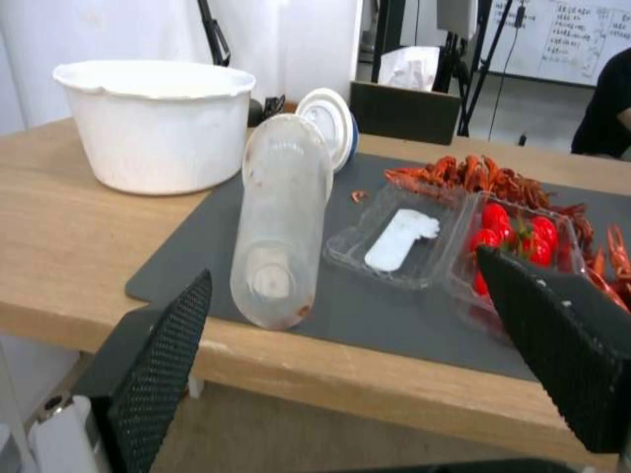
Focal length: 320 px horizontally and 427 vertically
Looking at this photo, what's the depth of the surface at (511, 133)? About 277 cm
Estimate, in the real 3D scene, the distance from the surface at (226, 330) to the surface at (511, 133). About 319 cm
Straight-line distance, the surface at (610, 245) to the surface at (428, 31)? About 244 cm
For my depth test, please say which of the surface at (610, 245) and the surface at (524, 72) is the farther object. The surface at (524, 72)
